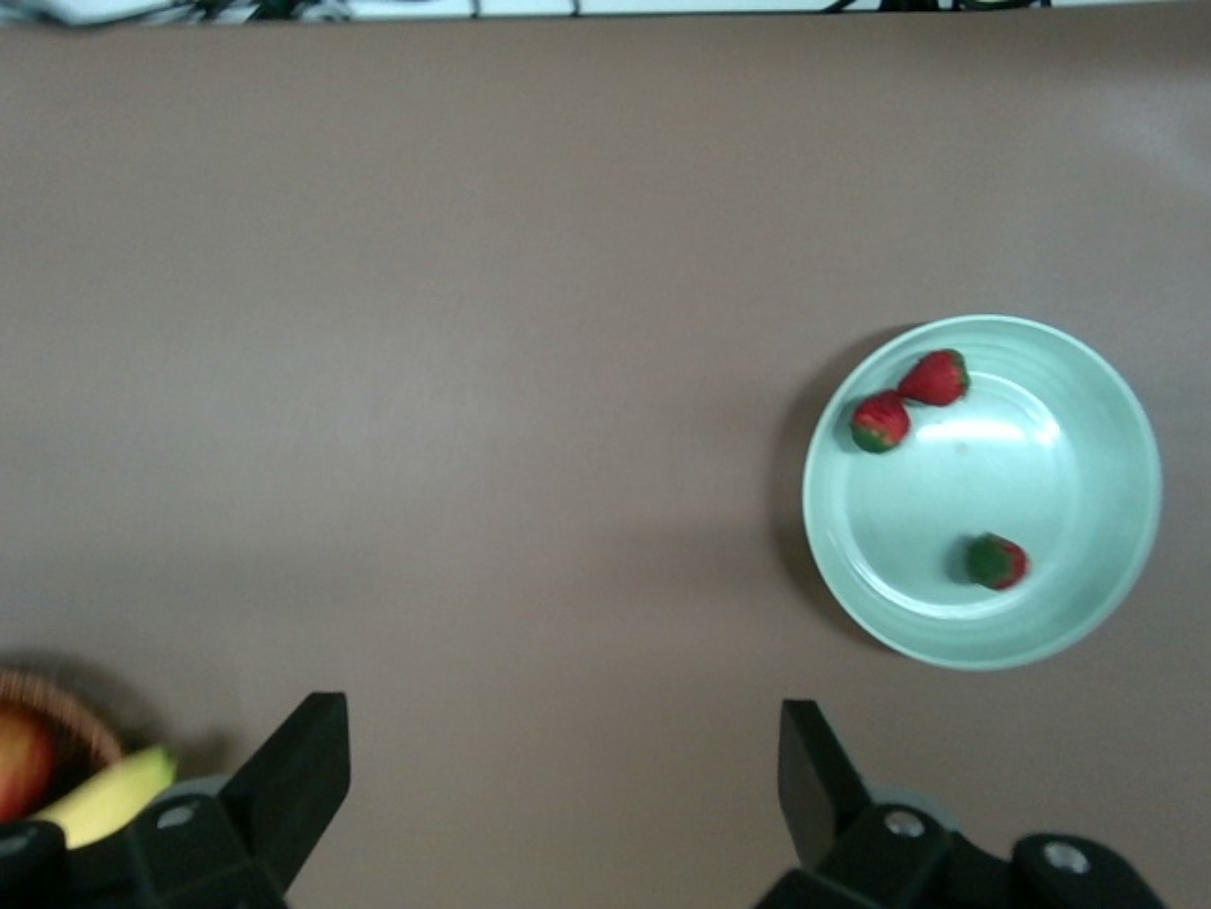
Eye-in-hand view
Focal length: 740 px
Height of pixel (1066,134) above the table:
0.0 centimeters
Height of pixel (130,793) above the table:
6.1 centimeters
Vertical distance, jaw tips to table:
27.3 centimeters
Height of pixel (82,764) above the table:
2.2 centimeters
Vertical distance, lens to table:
43.3 centimeters
